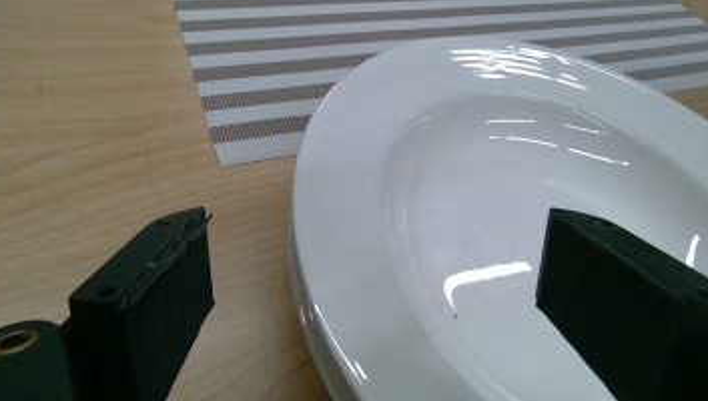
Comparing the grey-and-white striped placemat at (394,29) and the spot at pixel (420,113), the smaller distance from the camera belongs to the spot at pixel (420,113).
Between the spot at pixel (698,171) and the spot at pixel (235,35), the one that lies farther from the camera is the spot at pixel (235,35).
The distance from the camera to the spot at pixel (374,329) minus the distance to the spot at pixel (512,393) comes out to -0.023 meters.
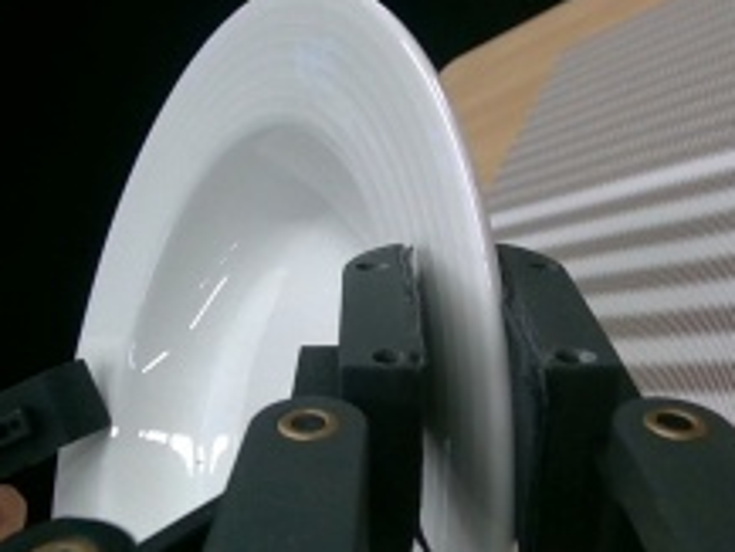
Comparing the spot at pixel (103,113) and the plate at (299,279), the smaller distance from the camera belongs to the plate at (299,279).
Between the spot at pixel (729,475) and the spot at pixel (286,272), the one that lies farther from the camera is the spot at pixel (286,272).
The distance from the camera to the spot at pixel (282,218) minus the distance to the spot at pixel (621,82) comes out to -0.202 meters.
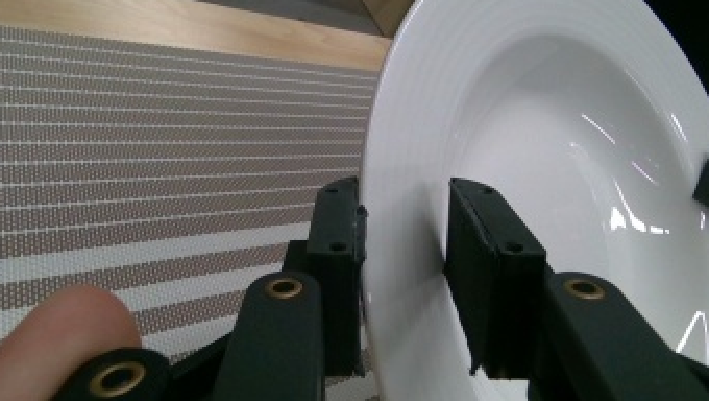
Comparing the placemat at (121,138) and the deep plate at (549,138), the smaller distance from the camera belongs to the deep plate.
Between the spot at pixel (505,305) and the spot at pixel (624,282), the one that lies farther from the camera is the spot at pixel (624,282).
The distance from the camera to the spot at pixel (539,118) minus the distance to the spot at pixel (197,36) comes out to -0.167 meters.
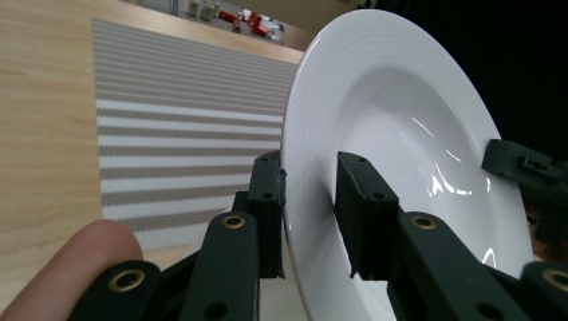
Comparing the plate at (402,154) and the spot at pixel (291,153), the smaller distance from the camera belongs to the spot at pixel (291,153).
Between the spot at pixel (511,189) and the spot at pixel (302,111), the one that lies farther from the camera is the spot at pixel (511,189).
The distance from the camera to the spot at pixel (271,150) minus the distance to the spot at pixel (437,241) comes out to 0.259 meters.
